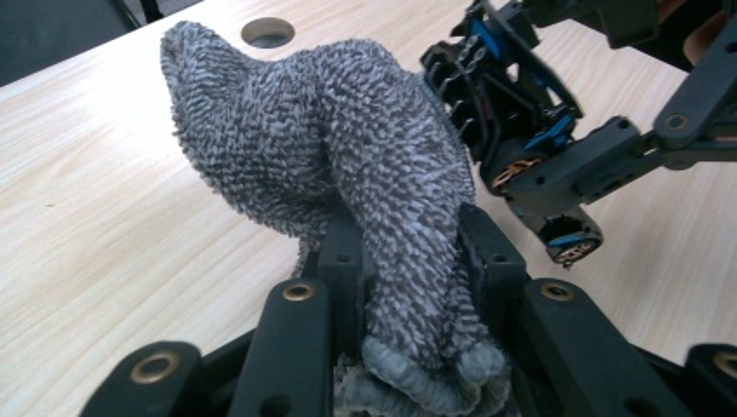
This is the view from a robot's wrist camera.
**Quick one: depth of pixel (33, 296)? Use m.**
~0.212 m

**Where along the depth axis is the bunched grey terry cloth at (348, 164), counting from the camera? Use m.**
~0.084 m

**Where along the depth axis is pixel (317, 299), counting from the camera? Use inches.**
~2.7 in

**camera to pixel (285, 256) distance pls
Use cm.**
~23.6 cm

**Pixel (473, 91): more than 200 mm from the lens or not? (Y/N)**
N

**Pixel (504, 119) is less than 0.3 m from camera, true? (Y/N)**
Y

